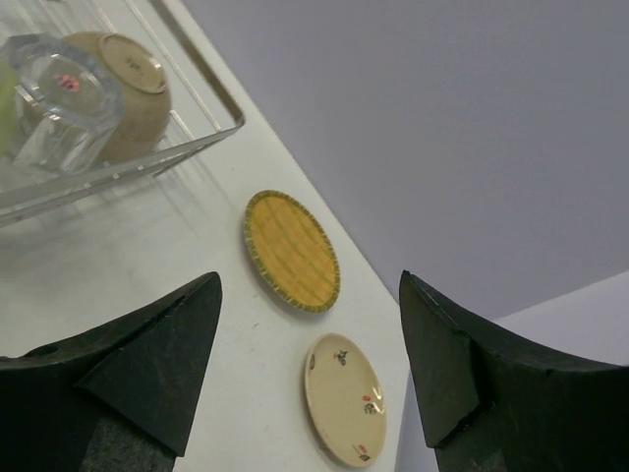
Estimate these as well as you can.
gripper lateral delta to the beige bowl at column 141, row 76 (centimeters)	left 15.0
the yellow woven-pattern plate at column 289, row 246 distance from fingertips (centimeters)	38.2
